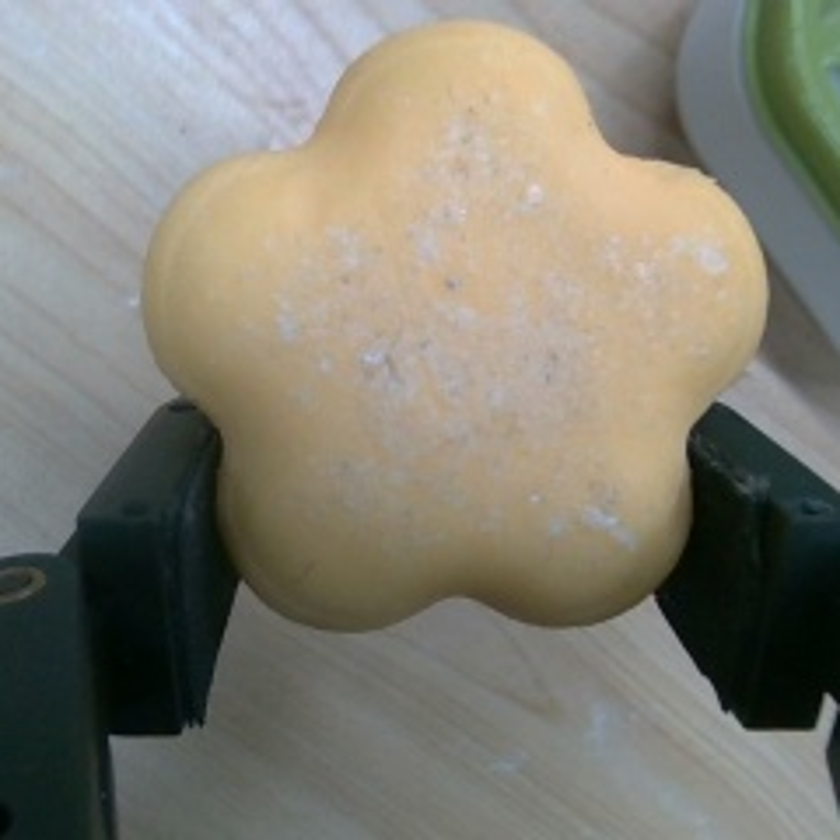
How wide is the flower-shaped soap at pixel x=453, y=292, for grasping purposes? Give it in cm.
Roughly 6.3 centimetres.

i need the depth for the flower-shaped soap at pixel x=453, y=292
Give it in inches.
Roughly 2.9 inches.

